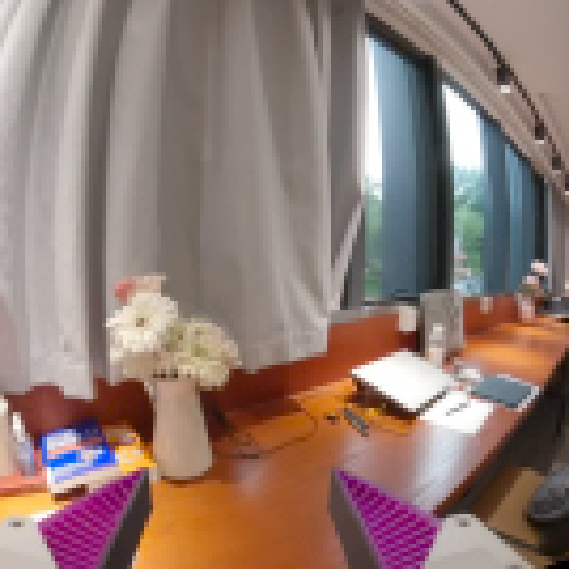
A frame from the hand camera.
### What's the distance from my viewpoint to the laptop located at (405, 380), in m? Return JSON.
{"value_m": 1.066}

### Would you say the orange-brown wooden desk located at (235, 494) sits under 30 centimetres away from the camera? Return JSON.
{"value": false}

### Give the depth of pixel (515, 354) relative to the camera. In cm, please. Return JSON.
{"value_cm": 155.5}

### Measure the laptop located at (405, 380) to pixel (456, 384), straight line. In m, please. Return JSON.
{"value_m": 0.269}

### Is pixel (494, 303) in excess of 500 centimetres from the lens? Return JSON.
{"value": false}

